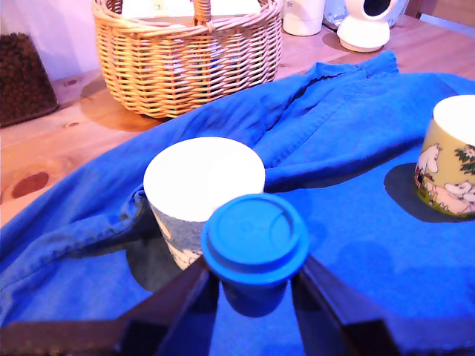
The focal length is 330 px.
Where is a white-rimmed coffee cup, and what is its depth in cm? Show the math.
Location: (203, 176)
Opposite edges: (159, 225), (239, 142)
Apparent size = √((239 − 159)² + (225 − 142)²) = 115 px
True size ≈ 8.6 cm
Depth = focal length × true size / apparent size = 330 × 8.6 / 115 = 24.7 cm
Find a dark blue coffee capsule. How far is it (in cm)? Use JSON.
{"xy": [255, 239], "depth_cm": 10.4}
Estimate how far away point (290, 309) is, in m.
0.240
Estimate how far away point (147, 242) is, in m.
0.281
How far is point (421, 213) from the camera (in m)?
0.301
